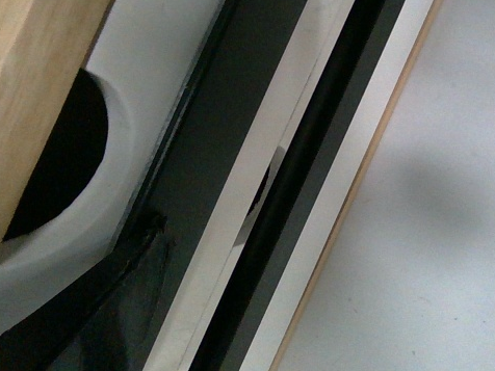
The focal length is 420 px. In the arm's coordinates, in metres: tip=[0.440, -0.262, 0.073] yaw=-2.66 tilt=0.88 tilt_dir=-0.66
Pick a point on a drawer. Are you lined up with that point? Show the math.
Drawer: at (171, 26)
Where the gripper would land if it went straight down: (428, 236)
Gap right in the picture ≈ -0.019 m
Gap up in the picture ≈ 0.038 m
Picture right, in the arm's axes = (cos(yaw), sin(yaw)) = (cos(-2.66), sin(-2.66)) = (-0.886, -0.463)
Picture up, in the arm's axes = (-sin(yaw), cos(yaw)) = (0.463, -0.886)
Move = gap right · picture right + gap up · picture up = -0.019 · (-0.886, -0.463) + 0.038 · (0.463, -0.886) = (0.034, -0.025) m
Target = tip + move = (0.440, -0.262) + (0.034, -0.025) = (0.474, -0.287) m
Length of the move = √(0.034² + (-0.025)²) = 0.042 m
Lined up (within 0.02 m)? 0.042 ≥ 0.02, so no
